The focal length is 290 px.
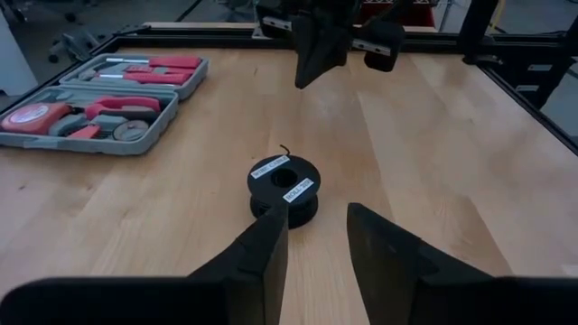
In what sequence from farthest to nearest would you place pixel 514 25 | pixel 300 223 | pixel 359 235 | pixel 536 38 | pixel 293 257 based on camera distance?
pixel 514 25 > pixel 536 38 > pixel 300 223 > pixel 293 257 > pixel 359 235

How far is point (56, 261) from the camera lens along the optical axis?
243 millimetres

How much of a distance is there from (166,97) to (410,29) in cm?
59.1

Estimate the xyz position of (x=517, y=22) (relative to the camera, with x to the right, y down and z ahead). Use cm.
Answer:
(232.3, -146.8, 297.2)

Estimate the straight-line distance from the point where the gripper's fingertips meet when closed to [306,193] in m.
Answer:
0.15

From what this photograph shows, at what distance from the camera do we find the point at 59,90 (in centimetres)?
42.0

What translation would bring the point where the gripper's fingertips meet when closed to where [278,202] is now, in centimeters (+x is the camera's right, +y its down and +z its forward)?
(-2.1, 1.3, 14.1)

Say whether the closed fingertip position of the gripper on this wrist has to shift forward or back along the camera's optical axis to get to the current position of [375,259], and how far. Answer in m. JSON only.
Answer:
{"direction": "back", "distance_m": 0.031}

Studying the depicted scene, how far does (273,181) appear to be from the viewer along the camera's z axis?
10.80 inches

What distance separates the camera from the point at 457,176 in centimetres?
32.5

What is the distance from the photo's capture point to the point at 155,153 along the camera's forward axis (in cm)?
34.9

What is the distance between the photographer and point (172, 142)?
0.37 meters

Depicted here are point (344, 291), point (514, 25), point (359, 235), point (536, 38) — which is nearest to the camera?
point (359, 235)

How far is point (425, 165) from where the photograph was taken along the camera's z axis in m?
0.34

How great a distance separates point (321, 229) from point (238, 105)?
24.6 centimetres

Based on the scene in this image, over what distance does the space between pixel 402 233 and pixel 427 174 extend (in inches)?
10.90

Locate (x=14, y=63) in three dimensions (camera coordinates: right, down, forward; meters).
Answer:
(-1.859, -0.684, 1.956)

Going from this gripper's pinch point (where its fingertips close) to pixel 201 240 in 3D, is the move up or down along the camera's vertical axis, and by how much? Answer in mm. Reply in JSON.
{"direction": "down", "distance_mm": 48}

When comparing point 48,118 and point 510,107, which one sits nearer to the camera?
point 48,118

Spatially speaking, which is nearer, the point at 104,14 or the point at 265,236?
the point at 265,236

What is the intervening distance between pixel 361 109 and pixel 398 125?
6.0 cm

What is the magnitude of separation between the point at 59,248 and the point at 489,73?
2.211 ft

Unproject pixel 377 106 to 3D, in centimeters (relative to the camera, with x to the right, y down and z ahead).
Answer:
(13.0, -8.7, 43.7)

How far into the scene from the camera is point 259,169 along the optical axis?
28.1cm

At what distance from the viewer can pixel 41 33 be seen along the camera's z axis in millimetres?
2757

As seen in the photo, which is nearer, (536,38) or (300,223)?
(300,223)

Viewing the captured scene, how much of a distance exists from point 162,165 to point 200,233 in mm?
113
